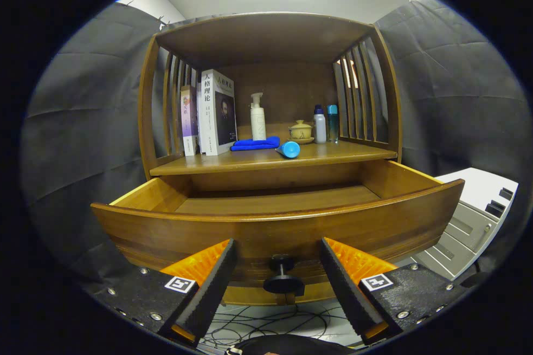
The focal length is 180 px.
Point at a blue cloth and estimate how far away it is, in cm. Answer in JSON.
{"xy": [255, 143], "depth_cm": 49.7}
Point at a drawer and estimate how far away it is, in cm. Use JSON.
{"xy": [276, 219], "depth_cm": 14.1}
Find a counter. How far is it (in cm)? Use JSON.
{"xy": [271, 159], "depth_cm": 34.8}
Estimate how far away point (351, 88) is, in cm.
47.5
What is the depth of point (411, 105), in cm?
84.0
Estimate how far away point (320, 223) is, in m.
0.143
